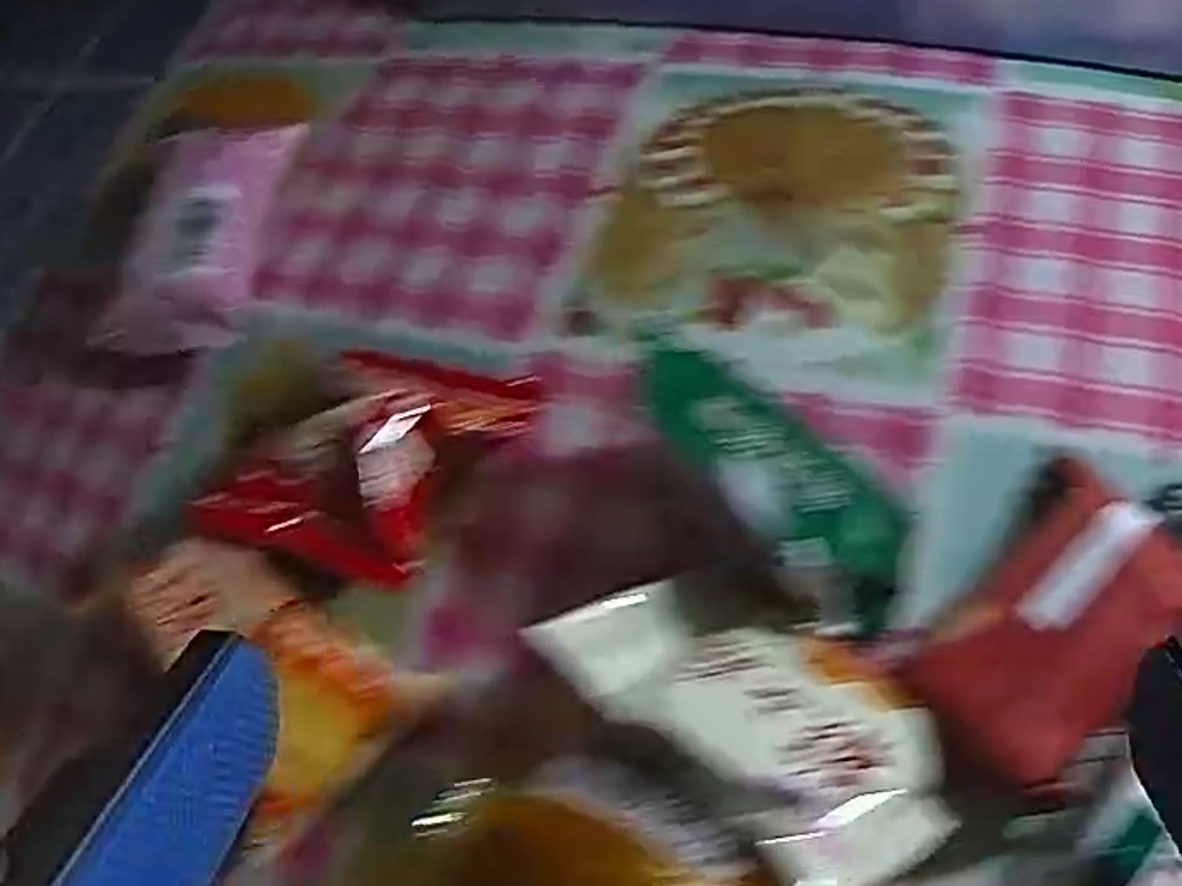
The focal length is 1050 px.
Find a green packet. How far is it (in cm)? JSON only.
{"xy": [788, 456], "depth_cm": 23.6}
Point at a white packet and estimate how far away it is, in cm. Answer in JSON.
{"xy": [788, 729], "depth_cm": 20.5}
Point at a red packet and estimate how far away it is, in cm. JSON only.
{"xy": [1061, 627], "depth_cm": 21.6}
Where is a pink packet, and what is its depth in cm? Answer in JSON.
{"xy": [207, 234], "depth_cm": 33.1}
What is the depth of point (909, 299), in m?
0.298
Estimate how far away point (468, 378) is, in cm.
30.4
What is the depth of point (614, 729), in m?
0.219
